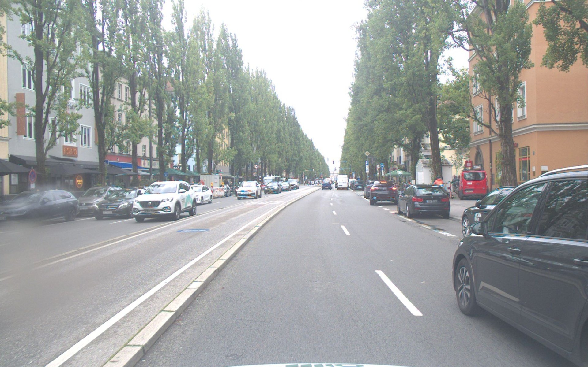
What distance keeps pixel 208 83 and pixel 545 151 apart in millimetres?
44176

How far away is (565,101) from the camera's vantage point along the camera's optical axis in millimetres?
34455

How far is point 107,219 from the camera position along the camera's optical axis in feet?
78.4

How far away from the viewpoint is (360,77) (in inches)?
3097

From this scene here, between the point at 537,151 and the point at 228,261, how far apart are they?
31.5 meters

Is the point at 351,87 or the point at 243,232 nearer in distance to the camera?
the point at 243,232

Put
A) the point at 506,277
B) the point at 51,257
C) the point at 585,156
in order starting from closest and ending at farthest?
1. the point at 506,277
2. the point at 51,257
3. the point at 585,156

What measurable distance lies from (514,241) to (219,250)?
22.3 ft

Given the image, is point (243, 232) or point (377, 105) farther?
point (377, 105)

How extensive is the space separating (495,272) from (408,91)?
33879mm

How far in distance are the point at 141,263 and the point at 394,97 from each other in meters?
35.9

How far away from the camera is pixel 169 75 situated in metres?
52.5

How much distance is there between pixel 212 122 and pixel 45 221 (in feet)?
173

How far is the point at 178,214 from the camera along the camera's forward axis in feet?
70.7

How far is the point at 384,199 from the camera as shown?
33.3m

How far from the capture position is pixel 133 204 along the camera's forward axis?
24470mm

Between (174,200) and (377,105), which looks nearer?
(174,200)

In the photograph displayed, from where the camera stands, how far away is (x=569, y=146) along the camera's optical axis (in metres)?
34.4

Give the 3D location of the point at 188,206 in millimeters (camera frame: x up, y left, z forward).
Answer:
(-1147, 5144, 23120)

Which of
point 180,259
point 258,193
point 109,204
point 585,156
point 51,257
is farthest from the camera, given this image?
point 258,193

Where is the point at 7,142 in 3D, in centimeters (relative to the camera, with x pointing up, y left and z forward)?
(270, 2144, 3641)

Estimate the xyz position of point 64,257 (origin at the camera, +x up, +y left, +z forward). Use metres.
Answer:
(-1.54, 4.89, 10.30)

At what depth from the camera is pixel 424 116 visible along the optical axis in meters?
39.1
